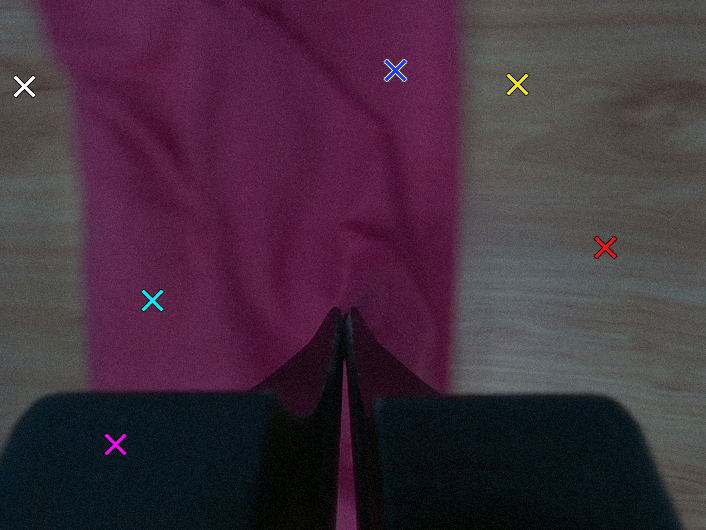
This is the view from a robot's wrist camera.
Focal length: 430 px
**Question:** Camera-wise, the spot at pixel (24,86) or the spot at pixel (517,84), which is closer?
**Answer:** spot at pixel (517,84)

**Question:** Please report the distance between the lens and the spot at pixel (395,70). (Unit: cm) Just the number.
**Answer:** 18.0

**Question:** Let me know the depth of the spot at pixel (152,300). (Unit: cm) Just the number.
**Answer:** 20.8

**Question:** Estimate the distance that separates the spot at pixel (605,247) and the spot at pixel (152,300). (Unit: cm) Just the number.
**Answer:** 21.1

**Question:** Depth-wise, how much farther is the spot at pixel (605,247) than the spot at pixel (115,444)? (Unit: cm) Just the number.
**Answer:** 15.3

